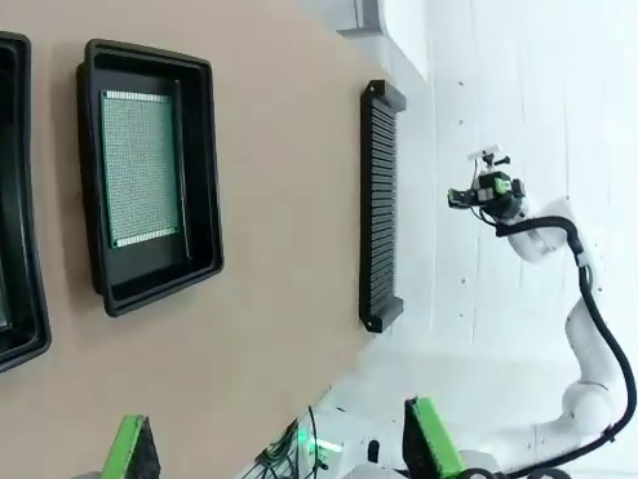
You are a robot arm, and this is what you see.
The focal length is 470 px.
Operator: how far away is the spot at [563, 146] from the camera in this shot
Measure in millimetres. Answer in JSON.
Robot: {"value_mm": 1740}
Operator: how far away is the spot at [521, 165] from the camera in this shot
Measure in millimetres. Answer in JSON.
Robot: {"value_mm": 1822}
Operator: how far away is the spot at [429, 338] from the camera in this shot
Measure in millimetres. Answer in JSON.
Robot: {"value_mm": 2047}
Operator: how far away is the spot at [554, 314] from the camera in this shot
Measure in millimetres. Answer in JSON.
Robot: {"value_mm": 1819}
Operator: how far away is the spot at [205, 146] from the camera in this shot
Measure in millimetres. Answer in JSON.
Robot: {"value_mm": 386}
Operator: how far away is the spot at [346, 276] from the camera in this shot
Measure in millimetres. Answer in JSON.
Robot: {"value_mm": 799}
